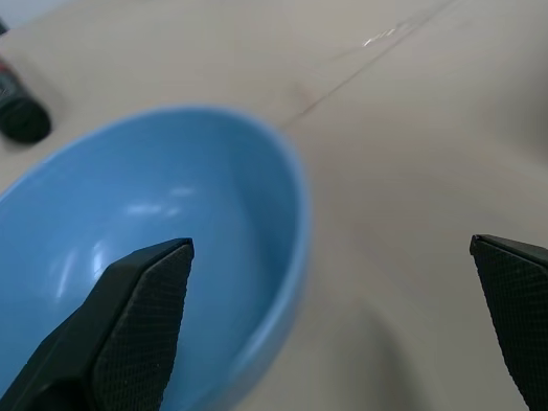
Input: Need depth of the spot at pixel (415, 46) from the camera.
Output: 0.271 m.
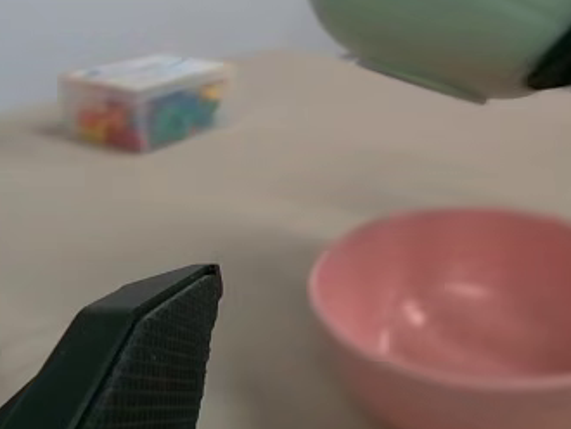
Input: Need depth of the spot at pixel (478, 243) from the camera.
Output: 0.322 m.
